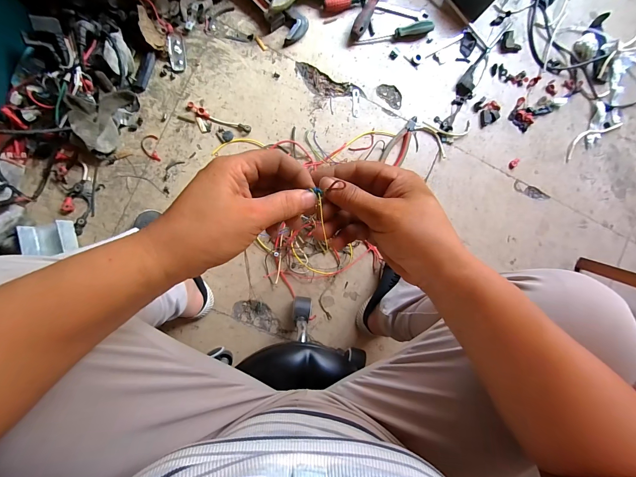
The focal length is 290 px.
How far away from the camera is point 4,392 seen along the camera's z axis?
0.16 meters

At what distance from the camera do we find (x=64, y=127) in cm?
55.8

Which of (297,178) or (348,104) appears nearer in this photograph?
(297,178)

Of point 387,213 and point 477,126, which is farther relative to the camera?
point 477,126

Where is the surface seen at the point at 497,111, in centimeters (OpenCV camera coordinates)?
(45.3, -32.0, 72.9)

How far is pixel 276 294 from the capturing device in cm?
67.0

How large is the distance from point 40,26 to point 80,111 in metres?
0.14

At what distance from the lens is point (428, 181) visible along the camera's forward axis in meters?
0.72

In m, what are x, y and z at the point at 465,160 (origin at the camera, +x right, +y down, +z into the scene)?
(0.369, -0.196, 0.728)

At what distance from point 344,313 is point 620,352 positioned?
48.4 centimetres

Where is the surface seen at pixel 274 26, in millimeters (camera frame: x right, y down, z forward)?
(-99, -477, 648)

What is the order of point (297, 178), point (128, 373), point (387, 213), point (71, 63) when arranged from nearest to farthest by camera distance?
1. point (387, 213)
2. point (297, 178)
3. point (128, 373)
4. point (71, 63)

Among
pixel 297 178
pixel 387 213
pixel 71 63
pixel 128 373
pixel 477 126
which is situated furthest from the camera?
pixel 477 126

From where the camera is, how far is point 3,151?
22.40 inches

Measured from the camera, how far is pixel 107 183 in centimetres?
61.7

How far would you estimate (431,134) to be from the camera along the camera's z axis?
27.97 inches

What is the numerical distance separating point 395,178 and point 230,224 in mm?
132

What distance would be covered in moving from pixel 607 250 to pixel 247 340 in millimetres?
971

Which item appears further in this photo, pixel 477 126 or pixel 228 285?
pixel 477 126

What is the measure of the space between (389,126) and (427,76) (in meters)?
0.16

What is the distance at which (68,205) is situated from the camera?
23.66 inches

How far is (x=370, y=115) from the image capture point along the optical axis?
0.69 m

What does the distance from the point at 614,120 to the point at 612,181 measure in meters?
0.16
